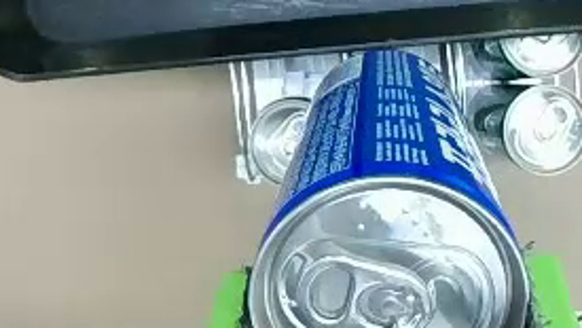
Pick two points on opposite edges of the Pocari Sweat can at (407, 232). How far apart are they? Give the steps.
Real size ≈ 4.7 cm
Opposite edges: (249, 300), (496, 195)
Size in the image = √((496 - 249)² + (300 - 195)²) = 268 px
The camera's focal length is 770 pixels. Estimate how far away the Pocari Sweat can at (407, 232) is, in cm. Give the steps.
Depth = focal length · real size / size in the image = 770 · 4.7 / 268 = 13.5 cm
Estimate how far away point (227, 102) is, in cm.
56.9
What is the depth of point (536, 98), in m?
0.422
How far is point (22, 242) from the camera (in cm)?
57.6
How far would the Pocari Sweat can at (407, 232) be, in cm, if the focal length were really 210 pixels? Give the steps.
Depth = focal length · real size / size in the image = 210 · 4.7 / 268 = 3.7 cm
